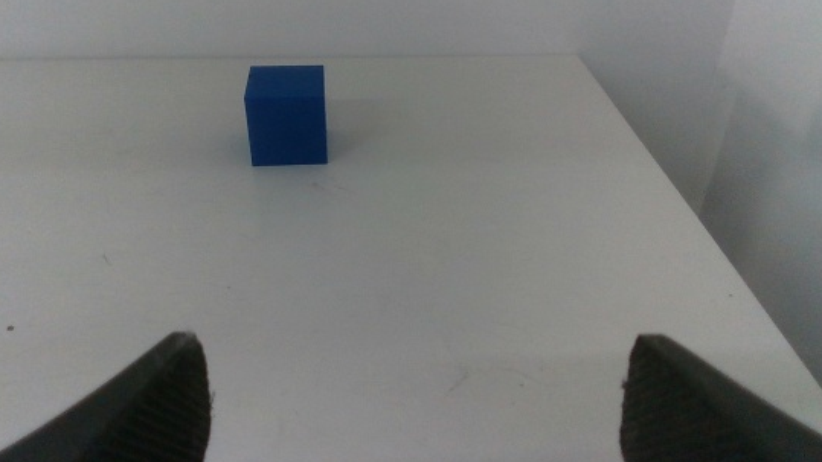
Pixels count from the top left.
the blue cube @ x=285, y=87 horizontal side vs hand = left
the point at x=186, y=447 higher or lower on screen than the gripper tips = lower
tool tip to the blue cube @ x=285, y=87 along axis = 35cm
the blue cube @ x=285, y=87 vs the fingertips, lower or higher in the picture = higher
